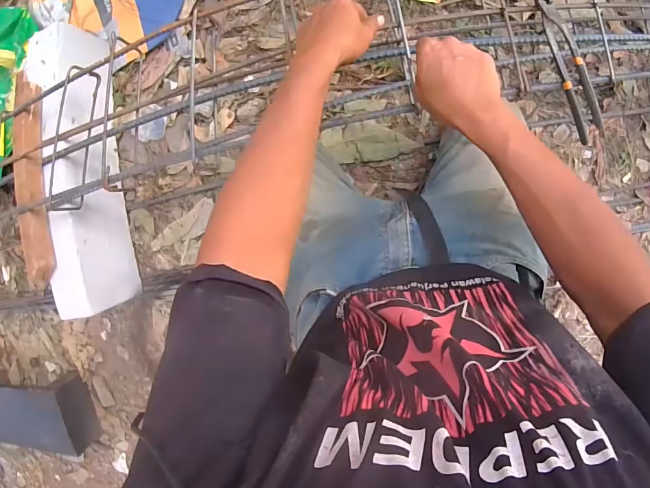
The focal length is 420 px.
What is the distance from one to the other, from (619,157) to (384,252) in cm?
57.6

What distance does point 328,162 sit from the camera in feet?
2.25

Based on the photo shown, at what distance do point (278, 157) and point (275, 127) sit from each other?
1.35 inches

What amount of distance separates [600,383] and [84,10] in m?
1.14

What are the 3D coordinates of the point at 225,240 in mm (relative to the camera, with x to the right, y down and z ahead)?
(-82, -3, 343)

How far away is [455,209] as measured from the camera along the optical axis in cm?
54.3

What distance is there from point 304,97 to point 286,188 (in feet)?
0.32

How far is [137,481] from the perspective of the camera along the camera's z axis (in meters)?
0.21

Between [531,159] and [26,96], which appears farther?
[26,96]

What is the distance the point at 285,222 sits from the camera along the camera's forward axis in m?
0.36

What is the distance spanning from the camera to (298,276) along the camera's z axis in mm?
577

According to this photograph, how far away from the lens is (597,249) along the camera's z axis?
30.3 cm

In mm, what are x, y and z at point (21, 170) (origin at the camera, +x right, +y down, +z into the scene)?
(-560, -131, 618)

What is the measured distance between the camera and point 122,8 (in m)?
0.78

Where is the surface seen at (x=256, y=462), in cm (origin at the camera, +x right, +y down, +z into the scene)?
(-4.2, 12.3, 21.6)

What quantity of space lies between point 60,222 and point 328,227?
1.672 feet

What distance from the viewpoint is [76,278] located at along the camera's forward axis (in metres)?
0.69

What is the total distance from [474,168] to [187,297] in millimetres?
451

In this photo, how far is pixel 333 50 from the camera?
1.332 feet
